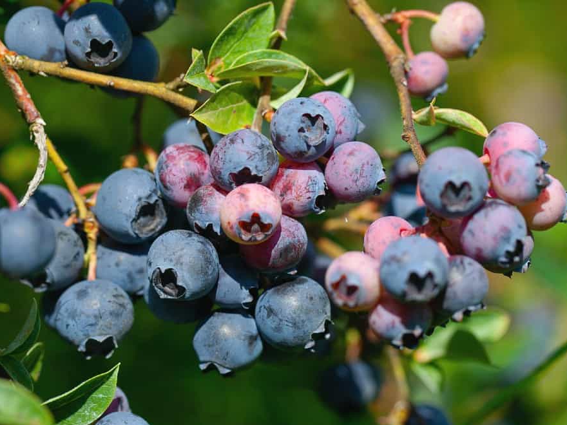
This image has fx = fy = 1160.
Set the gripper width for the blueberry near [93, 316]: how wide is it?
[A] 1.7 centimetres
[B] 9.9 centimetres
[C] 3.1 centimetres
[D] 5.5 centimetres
A
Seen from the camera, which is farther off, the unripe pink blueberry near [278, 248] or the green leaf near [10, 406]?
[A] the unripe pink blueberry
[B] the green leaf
A
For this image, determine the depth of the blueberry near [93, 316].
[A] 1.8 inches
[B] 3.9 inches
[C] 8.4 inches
C
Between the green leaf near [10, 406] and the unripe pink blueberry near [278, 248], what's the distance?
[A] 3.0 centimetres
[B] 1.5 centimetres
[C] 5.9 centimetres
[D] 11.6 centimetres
C
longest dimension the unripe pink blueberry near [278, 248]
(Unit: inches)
0.5 inches
